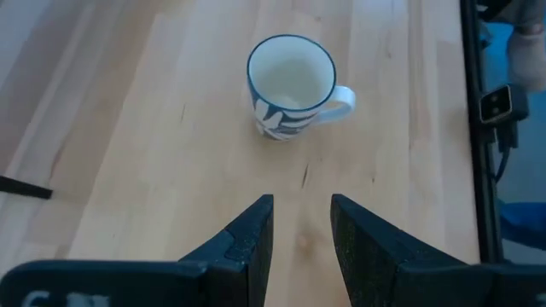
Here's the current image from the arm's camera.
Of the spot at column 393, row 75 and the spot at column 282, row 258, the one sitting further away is the spot at column 393, row 75.
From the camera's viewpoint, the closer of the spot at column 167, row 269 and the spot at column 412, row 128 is the spot at column 167, row 269.
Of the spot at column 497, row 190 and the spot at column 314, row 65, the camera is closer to the spot at column 314, row 65.
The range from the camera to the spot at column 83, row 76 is 34.9 centimeters.
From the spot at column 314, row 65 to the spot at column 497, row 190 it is 31.4 centimeters.
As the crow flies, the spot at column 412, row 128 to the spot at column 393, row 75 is 8.7 centimeters.
